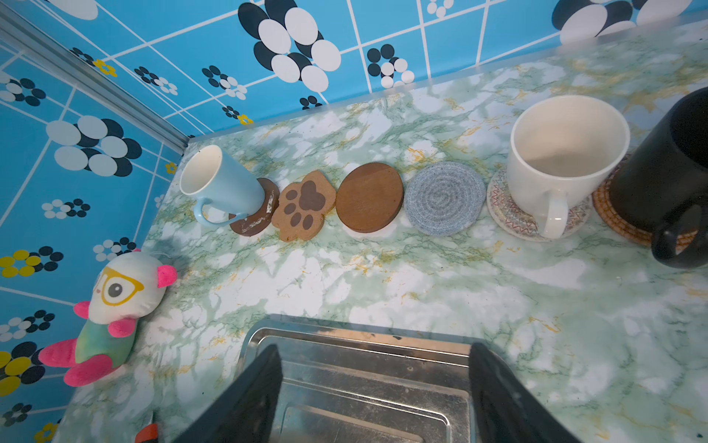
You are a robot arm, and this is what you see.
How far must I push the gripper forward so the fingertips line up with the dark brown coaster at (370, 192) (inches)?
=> 11.6 inches
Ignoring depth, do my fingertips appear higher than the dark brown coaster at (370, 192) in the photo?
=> no
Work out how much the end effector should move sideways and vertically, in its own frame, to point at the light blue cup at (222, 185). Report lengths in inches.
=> left 8.9 inches; down 1.6 inches
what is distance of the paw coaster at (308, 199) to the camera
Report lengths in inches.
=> 16.9 inches
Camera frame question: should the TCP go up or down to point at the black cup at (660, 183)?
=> up
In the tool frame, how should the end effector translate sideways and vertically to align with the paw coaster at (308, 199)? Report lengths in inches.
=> left 4.1 inches; down 3.1 inches
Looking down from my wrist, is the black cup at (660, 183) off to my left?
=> no
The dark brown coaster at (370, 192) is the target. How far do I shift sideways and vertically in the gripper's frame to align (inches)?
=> right 0.1 inches; down 2.1 inches
